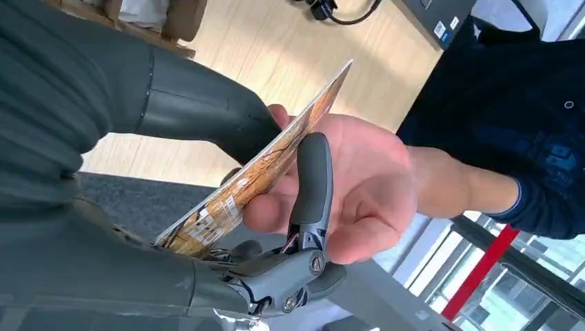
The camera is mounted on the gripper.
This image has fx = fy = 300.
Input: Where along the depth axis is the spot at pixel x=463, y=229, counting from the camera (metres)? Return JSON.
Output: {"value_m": 2.929}
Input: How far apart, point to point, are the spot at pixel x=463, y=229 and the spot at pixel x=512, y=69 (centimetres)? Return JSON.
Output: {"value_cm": 277.3}
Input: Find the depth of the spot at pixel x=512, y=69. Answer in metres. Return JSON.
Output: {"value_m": 0.586}
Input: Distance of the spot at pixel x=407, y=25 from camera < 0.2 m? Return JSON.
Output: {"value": false}
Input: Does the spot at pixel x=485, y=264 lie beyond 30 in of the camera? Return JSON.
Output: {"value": true}
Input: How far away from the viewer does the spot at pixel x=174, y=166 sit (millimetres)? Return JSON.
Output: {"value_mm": 326}
